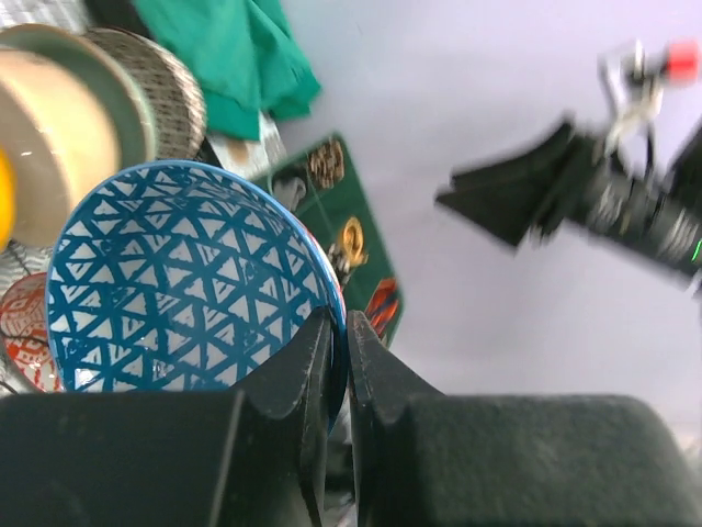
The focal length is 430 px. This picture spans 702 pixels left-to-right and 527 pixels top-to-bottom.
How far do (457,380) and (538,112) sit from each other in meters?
0.460

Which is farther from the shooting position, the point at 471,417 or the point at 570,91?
the point at 570,91

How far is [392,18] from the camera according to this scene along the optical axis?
558mm

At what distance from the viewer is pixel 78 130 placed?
0.750 ft

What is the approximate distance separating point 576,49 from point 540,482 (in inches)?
23.77

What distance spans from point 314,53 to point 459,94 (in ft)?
0.703

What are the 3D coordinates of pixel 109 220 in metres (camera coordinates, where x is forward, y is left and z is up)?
(0.163, 0.089, 0.018)

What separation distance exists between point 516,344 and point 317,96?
492 millimetres

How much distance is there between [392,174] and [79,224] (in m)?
0.531

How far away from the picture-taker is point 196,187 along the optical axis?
0.500ft

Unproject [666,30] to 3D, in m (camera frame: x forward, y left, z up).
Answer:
(0.465, -0.354, 0.259)

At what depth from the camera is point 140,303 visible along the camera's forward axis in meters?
0.180

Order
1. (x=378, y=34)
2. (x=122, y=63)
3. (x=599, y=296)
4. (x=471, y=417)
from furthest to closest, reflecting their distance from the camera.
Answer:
(x=599, y=296) → (x=378, y=34) → (x=122, y=63) → (x=471, y=417)

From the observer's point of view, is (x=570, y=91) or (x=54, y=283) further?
(x=570, y=91)

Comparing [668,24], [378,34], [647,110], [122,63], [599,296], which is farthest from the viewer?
[599,296]

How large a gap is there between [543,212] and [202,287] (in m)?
0.265

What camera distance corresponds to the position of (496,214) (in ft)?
1.140

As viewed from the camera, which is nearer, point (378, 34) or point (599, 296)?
point (378, 34)

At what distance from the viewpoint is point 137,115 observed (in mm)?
263

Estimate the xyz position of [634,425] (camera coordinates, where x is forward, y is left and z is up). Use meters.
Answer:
(0.032, -0.022, -0.012)

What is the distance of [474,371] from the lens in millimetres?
749

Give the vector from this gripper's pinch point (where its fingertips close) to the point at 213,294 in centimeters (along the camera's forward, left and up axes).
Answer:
(3.4, 5.4, 0.6)

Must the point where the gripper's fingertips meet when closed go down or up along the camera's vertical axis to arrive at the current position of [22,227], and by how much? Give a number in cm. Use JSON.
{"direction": "up", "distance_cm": 4.0}

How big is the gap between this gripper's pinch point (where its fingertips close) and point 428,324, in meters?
0.614

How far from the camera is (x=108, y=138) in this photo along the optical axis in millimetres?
252

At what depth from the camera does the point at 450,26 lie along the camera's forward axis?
53.9 centimetres

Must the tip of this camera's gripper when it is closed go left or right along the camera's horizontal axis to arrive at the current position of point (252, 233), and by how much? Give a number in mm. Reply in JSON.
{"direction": "left", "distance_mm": 34}
